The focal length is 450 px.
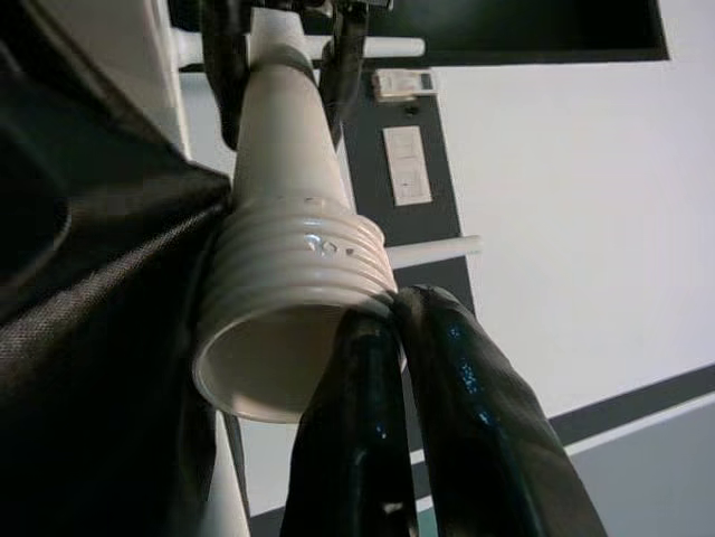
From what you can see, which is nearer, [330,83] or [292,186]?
[292,186]

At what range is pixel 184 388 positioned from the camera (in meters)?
0.090

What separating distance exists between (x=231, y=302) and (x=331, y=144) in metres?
0.076

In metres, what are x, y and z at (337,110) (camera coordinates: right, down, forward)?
(-0.007, -0.059, 0.172)

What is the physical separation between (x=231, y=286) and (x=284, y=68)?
119 millimetres

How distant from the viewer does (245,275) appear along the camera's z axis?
87mm

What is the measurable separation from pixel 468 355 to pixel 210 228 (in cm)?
6.4

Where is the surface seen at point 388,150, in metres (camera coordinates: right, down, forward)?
(0.059, -0.216, 0.860)

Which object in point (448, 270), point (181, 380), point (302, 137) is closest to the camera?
point (181, 380)

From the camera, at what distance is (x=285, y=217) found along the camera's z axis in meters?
0.095

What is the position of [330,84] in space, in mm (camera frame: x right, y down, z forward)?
(-10, -67, 169)

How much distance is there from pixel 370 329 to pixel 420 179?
0.824 m

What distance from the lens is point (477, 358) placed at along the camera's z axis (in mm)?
68

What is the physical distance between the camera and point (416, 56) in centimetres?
87.0

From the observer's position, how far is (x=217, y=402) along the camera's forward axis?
0.323 ft

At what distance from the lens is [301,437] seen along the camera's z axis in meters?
0.068

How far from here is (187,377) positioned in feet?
0.295

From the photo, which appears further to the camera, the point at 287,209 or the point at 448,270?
the point at 448,270

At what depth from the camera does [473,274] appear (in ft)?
2.884

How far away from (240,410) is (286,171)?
0.192 feet

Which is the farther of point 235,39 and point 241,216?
point 235,39

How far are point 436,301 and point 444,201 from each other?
825 millimetres

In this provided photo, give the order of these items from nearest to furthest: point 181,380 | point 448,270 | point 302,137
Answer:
point 181,380 → point 302,137 → point 448,270
